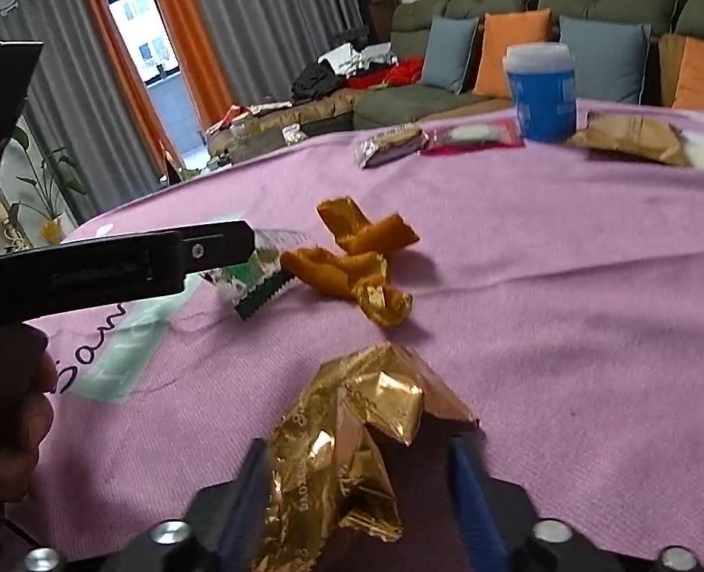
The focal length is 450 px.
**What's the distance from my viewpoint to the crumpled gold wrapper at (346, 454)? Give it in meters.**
0.100 m

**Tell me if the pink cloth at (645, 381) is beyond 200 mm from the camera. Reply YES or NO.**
NO

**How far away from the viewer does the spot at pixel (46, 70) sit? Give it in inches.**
114.9 in

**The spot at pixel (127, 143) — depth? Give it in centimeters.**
355.3 cm

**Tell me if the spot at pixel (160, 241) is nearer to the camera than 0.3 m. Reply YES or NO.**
YES

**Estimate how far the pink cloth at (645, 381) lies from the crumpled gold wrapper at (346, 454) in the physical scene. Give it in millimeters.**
107 mm

